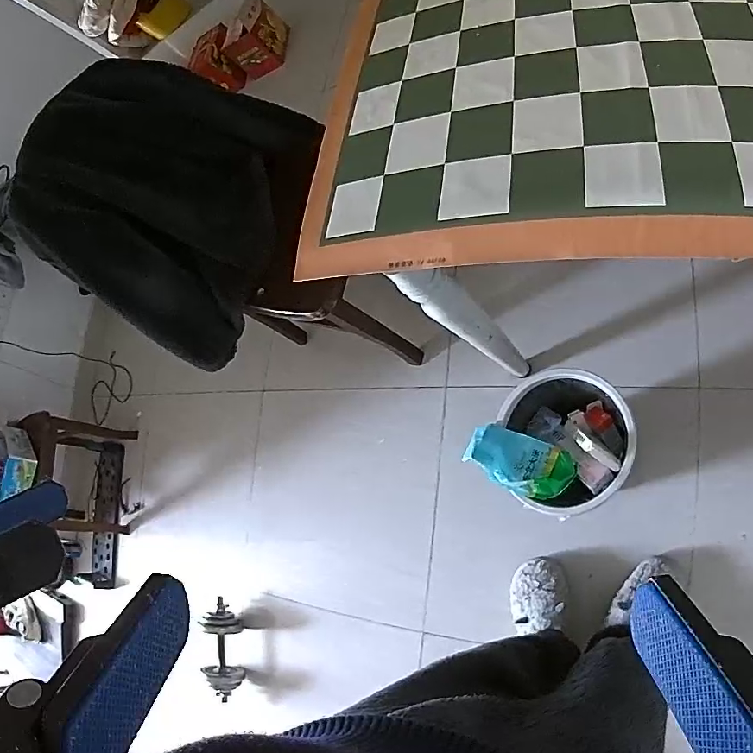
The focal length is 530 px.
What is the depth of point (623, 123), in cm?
41.9
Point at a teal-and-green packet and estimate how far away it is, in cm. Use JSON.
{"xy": [517, 463], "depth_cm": 86.2}
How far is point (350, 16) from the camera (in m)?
1.737
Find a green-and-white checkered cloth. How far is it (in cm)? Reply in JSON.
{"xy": [655, 83], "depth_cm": 40.7}
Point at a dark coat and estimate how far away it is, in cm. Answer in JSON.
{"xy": [155, 204], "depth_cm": 88.3}
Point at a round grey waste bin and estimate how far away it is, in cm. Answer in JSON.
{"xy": [616, 402], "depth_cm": 82.3}
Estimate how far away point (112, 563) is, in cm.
176.8
